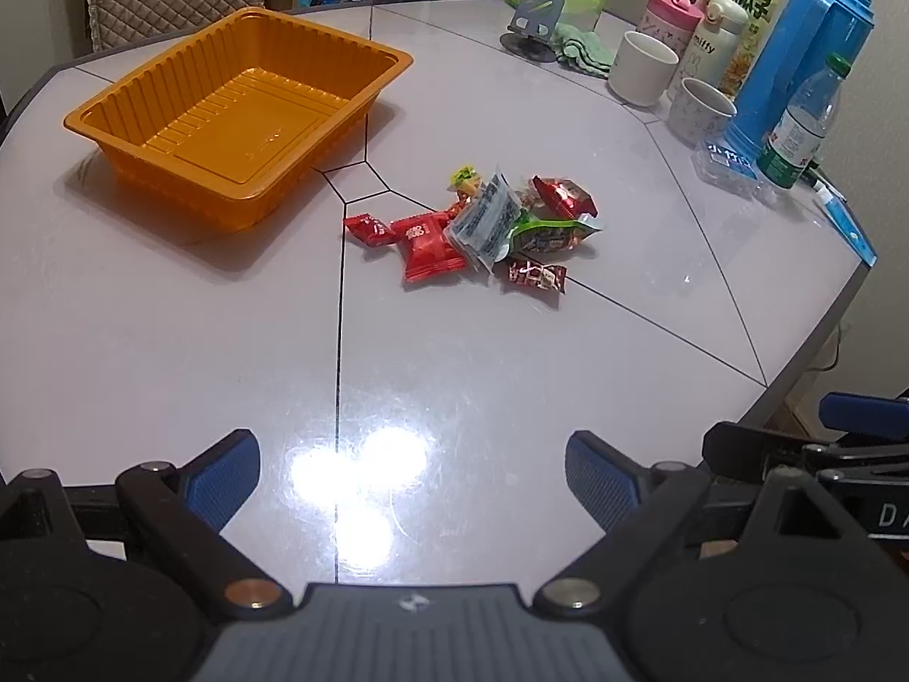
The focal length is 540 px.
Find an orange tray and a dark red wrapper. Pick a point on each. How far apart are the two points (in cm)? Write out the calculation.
Orange tray: pixel (222, 122), depth ≈ 49.9 cm
Dark red wrapper: pixel (562, 197), depth ≈ 46.7 cm
Offset in the image plane ≈ 33.6 cm
Depth offset = 49.9 − 46.7 = 3.2 cm
Distance = √(offset in the image plane² + depth offset²) = √(33.6² + 3.2²) = 33.8 cm
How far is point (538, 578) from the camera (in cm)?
30.0
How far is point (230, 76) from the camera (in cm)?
54.0
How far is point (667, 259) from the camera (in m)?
0.497
